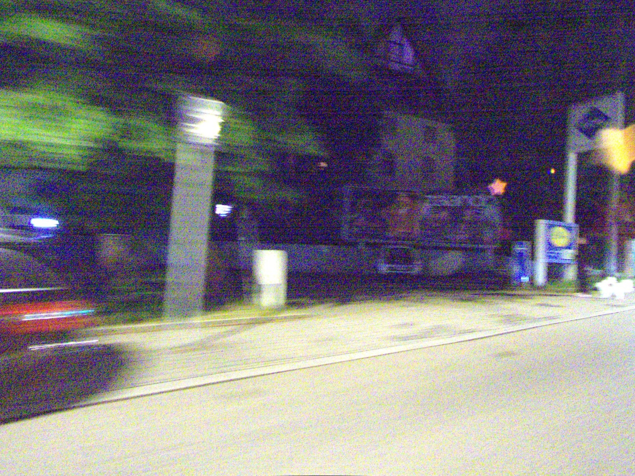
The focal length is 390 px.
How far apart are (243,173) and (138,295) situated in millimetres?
2724

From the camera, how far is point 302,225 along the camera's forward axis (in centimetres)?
2072

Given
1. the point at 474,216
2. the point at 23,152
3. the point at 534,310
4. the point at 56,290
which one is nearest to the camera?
the point at 56,290

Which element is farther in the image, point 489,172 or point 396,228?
point 396,228

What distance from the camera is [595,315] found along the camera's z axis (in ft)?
26.3

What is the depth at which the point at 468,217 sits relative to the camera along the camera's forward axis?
63.4 ft

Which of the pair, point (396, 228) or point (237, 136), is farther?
point (396, 228)

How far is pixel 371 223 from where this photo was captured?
65.7 ft

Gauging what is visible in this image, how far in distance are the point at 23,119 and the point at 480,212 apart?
1859cm

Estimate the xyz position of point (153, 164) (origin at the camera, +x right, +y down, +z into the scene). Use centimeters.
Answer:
(-280, -121, 674)

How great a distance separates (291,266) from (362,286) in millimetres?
8293

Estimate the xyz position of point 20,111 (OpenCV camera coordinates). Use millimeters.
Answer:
(-3403, -1391, 4547)

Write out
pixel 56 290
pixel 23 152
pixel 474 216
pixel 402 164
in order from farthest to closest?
pixel 402 164 > pixel 474 216 > pixel 23 152 > pixel 56 290

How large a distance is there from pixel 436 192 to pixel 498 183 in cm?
387

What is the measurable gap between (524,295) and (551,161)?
7513 mm

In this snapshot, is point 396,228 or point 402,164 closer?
point 396,228

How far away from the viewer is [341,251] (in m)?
20.7

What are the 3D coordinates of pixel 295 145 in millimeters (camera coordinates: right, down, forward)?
(-363, -1481, 6515)

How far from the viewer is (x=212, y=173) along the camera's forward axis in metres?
8.76

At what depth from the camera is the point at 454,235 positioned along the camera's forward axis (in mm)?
19605

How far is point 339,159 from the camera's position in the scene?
22850mm

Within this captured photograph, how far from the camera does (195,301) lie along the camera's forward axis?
7.76 m

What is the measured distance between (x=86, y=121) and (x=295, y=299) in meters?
5.78
